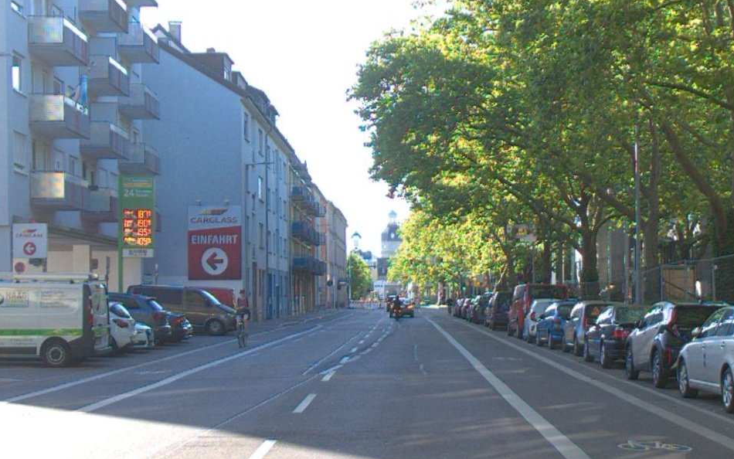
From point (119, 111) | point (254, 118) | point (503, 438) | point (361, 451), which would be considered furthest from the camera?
point (254, 118)

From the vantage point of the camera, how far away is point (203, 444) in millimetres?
13256

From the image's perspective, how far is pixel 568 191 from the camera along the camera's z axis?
210 ft

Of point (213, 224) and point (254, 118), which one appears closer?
point (213, 224)

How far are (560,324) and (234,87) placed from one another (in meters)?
38.1

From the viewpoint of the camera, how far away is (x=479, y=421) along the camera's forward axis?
50.5 feet

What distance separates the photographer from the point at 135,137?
67.2 meters

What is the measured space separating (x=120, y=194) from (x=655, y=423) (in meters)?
41.0

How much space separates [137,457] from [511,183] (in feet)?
173

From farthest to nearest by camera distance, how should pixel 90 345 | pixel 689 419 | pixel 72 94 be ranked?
pixel 72 94 > pixel 90 345 > pixel 689 419

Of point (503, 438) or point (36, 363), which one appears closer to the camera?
point (503, 438)

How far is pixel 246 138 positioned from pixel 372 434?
61618mm

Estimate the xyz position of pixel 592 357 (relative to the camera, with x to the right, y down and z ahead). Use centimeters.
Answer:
(561, 302, 3064)

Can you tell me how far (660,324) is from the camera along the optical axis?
22170 millimetres

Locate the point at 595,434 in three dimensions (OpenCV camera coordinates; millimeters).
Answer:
(2605, 2230, 14038)

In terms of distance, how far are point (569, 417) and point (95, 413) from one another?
657 centimetres

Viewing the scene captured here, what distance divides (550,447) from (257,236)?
66110 millimetres

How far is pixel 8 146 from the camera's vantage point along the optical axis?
46.1 metres

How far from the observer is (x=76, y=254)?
201 feet

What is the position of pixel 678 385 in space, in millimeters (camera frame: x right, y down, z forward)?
(5542, 2644, 21829)

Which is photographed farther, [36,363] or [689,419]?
[36,363]

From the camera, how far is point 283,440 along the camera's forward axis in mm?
13640

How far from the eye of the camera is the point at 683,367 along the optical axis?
20.2 metres
